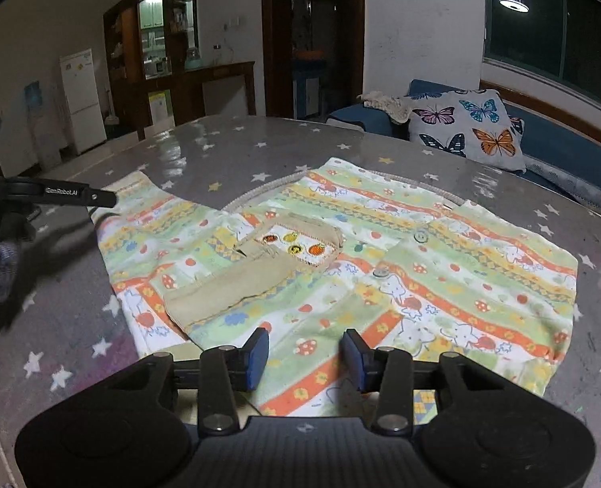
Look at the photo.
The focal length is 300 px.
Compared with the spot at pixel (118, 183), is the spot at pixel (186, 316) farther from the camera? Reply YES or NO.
NO

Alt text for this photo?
A robot gripper faces a colorful patterned garment spread on a dark surface, with a living space behind it.

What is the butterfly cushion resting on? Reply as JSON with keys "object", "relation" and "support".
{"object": "butterfly cushion", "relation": "on", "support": "blue sofa"}

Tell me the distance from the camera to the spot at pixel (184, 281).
22.0 cm

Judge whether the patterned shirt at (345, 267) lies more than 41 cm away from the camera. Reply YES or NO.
NO

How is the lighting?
Dim and soft, with some glare

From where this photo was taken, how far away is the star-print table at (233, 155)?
45.8 cm

